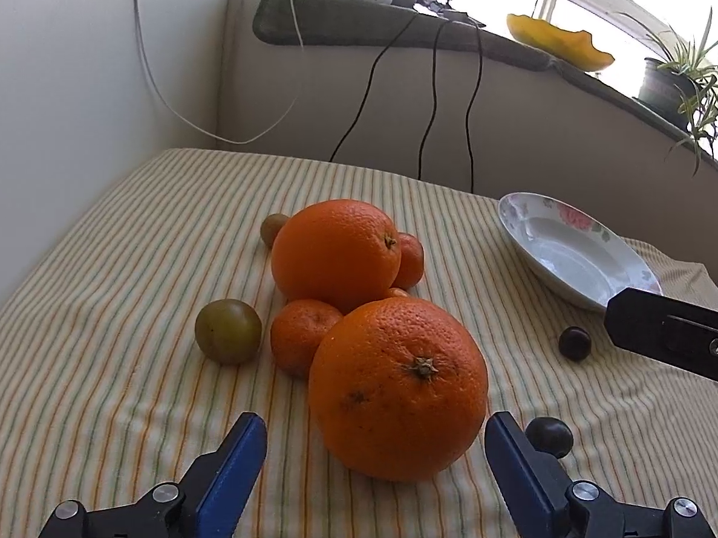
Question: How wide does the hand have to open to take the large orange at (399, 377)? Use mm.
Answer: The span of the large orange at (399, 377) from edge to edge is 66 millimetres.

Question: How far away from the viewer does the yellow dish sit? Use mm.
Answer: The distance between the lens and the yellow dish is 394 millimetres.

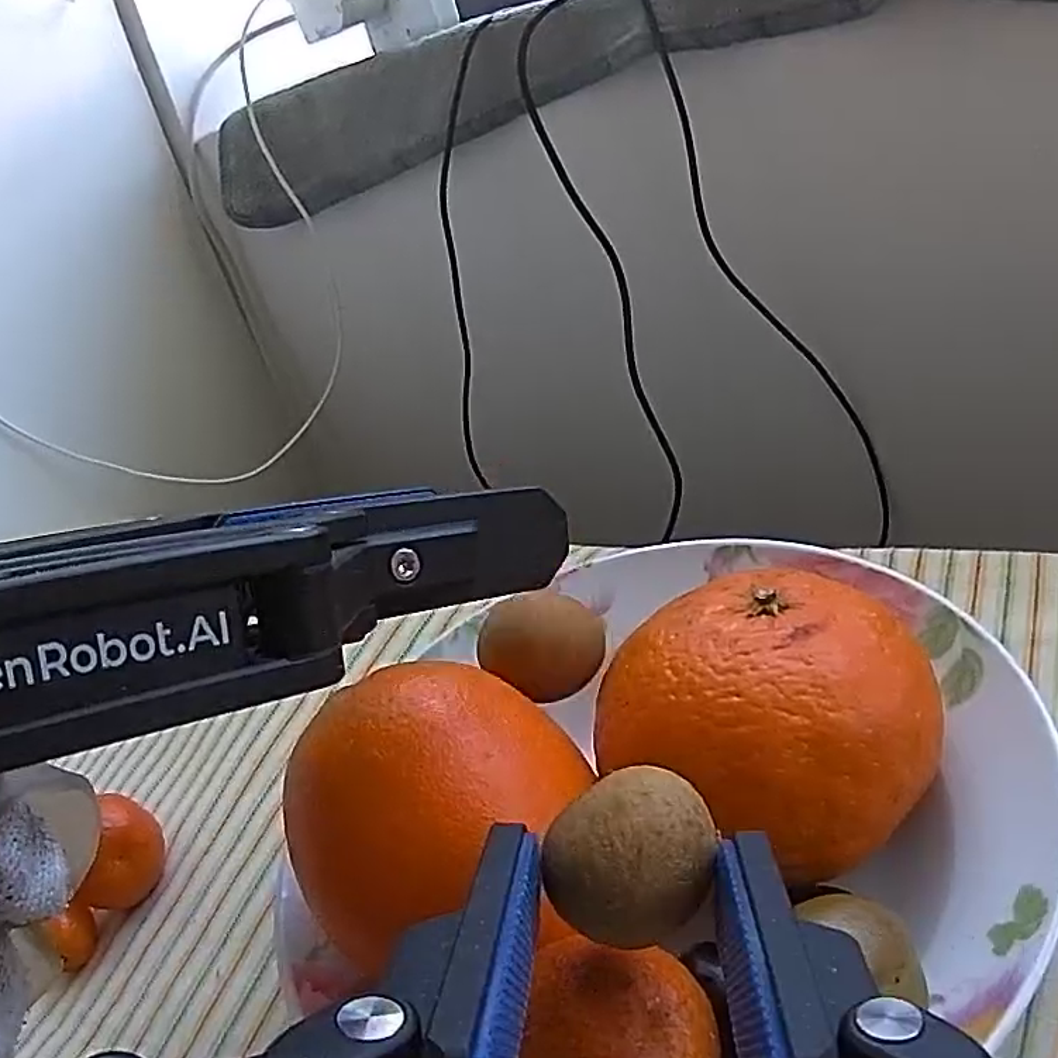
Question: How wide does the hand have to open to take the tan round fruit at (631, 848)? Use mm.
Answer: The span of the tan round fruit at (631, 848) from edge to edge is 25 millimetres.

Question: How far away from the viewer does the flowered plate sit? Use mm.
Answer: The distance between the lens and the flowered plate is 159 millimetres.

